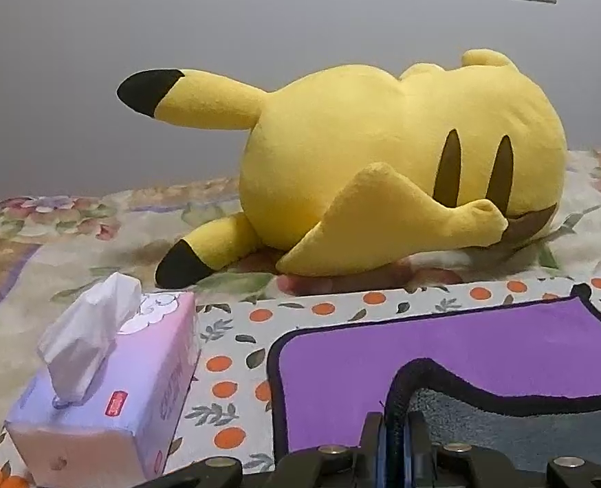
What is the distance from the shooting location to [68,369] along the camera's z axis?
25.2 centimetres

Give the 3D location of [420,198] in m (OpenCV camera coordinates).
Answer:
(0.109, -0.042, 0.460)

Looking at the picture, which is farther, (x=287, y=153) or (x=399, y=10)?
(x=399, y=10)

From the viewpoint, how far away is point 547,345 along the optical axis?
369mm

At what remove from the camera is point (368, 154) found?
0.510 meters

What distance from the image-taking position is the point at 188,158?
161.0 cm

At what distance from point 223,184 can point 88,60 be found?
94.8cm

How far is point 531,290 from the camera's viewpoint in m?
0.457

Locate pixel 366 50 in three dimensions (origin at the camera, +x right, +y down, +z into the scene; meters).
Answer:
(0.183, -0.601, 1.499)

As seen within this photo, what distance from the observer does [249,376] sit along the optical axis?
37.3cm

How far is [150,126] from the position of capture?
156.5 cm

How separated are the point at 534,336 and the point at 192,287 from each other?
364mm

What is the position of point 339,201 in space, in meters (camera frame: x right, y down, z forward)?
(0.034, -0.039, 0.459)

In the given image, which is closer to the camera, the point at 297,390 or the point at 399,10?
the point at 297,390

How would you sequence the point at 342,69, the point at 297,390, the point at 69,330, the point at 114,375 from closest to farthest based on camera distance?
the point at 69,330 → the point at 114,375 → the point at 297,390 → the point at 342,69

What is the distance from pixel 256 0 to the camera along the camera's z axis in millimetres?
1431

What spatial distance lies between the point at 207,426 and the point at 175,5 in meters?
1.428

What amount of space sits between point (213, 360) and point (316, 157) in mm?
224

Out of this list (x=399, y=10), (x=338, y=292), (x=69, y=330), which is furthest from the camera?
(x=399, y=10)

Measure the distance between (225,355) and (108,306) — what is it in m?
0.133

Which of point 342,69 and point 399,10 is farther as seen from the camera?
point 399,10

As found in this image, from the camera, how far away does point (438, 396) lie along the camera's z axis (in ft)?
0.553

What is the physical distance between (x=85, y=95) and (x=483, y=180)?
139.7cm
